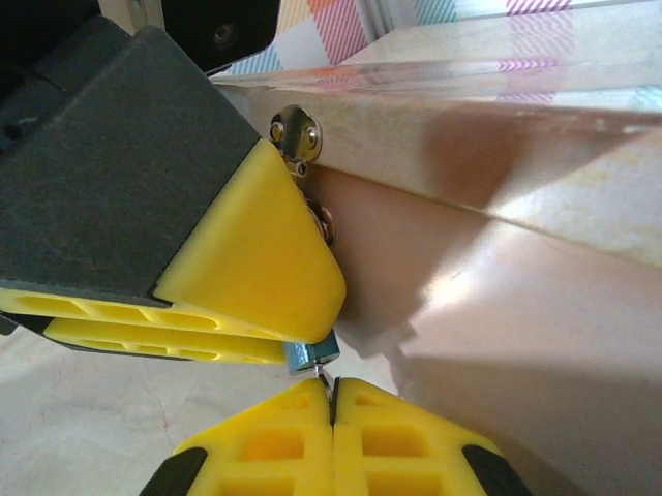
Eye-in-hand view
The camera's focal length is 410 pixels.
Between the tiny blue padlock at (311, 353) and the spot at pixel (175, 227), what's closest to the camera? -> the spot at pixel (175, 227)
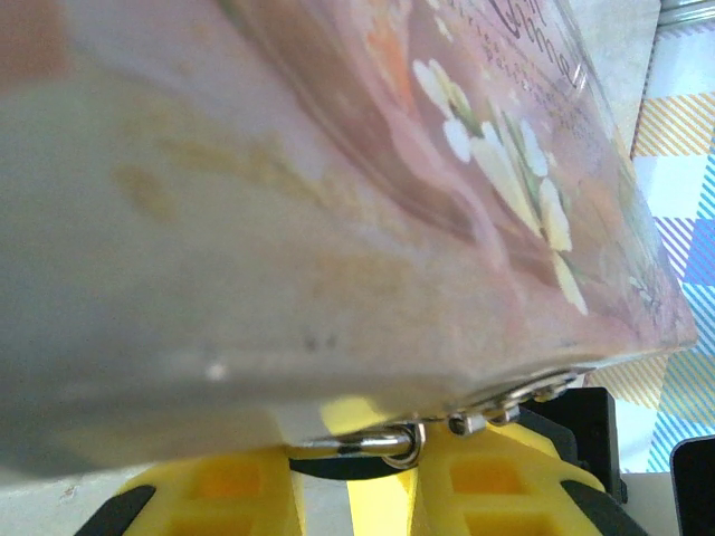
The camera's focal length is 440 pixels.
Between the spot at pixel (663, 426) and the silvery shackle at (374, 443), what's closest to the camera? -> the silvery shackle at (374, 443)
